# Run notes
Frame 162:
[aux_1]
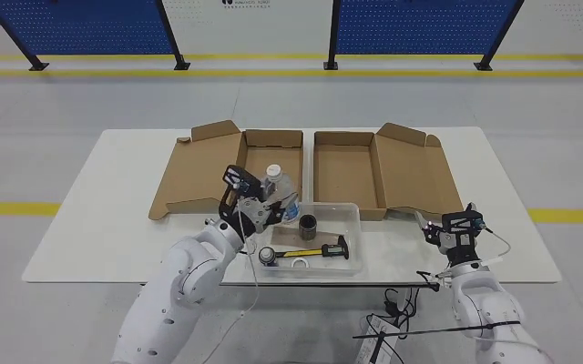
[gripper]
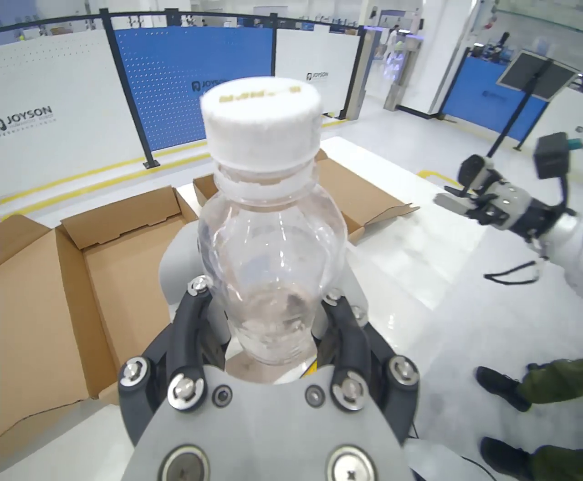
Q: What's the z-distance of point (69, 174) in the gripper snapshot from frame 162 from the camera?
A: Estimated at 1.81 m.
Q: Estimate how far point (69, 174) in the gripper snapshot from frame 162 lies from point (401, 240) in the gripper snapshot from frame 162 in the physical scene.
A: I'd say 2.56 m.
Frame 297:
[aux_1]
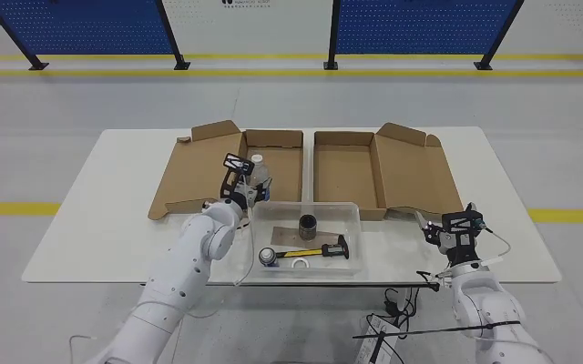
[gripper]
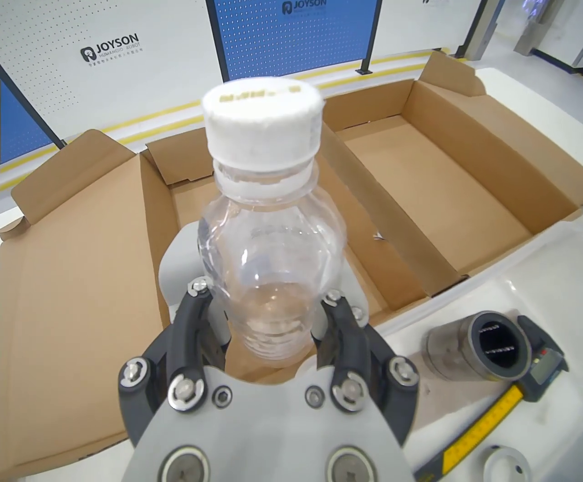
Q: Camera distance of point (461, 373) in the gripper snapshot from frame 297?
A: It's 0.17 m away.
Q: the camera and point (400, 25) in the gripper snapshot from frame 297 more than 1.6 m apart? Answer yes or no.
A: Yes.
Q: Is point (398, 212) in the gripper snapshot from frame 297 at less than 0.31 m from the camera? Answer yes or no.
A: Yes.
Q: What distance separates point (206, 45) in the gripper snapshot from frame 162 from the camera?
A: 1.86 m.
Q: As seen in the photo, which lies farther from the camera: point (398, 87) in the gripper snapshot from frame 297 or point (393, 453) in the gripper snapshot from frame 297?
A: Point (398, 87) in the gripper snapshot from frame 297 is further.
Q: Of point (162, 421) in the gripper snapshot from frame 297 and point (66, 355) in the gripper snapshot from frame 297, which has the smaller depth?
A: Point (162, 421) in the gripper snapshot from frame 297, I think.
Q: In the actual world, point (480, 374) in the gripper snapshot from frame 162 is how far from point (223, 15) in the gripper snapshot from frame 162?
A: About 3.11 m, straight-line.
